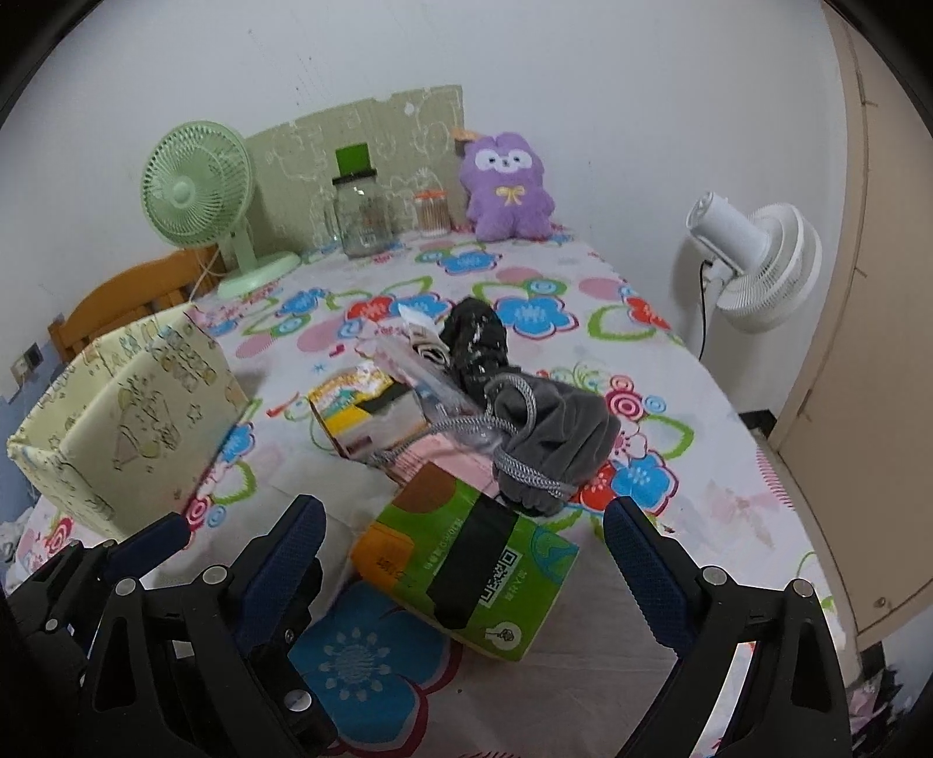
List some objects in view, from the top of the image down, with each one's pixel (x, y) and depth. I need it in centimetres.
- green box: [351, 159]; 43.8 cm
- purple plush toy: [502, 175]; 47.5 cm
- glass jar: [361, 209]; 48.2 cm
- black plastic bag: [474, 336]; 20.9 cm
- clear plastic packet: [441, 400]; 18.7 cm
- gray drawstring pouch: [558, 435]; 14.2 cm
- green box: [483, 573]; 11.6 cm

